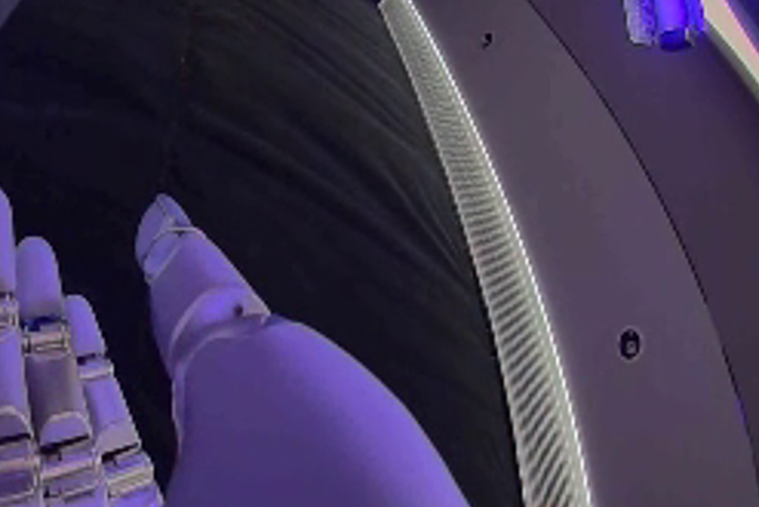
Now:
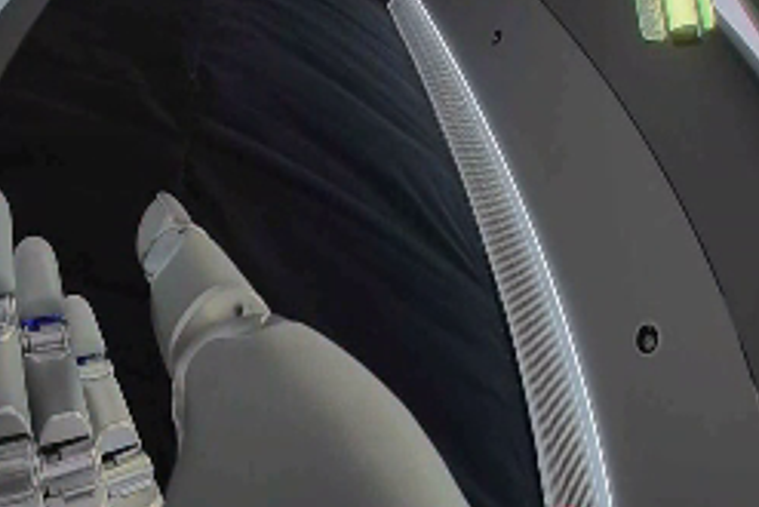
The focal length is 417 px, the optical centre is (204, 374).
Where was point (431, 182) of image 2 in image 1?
[417, 182]
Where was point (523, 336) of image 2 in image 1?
[506, 338]
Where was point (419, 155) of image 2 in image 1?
[406, 154]
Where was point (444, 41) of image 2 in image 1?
[434, 42]
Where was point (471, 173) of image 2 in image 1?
[458, 174]
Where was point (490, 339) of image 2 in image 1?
[472, 340]
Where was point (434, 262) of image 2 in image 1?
[418, 261]
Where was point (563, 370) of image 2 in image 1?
[545, 371]
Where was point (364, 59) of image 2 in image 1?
[353, 57]
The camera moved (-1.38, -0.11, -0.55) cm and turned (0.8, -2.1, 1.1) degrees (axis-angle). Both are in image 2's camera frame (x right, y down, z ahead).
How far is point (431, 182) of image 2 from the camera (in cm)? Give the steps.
In image 1: (417, 182)
Lens distortion: too large to triangulate
Depth by eye ≈ 148.9 cm
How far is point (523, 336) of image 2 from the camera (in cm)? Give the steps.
In image 1: (506, 338)
Lens distortion: too large to triangulate
Depth by eye ≈ 125.9 cm
